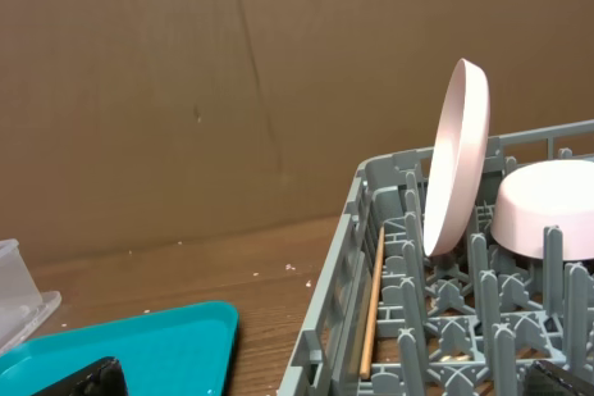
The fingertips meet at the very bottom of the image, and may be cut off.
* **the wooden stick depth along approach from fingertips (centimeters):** 33
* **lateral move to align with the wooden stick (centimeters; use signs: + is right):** +6
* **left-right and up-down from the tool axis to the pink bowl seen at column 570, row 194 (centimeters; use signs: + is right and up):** [+20, -4]
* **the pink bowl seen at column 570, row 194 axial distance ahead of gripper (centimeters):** 25
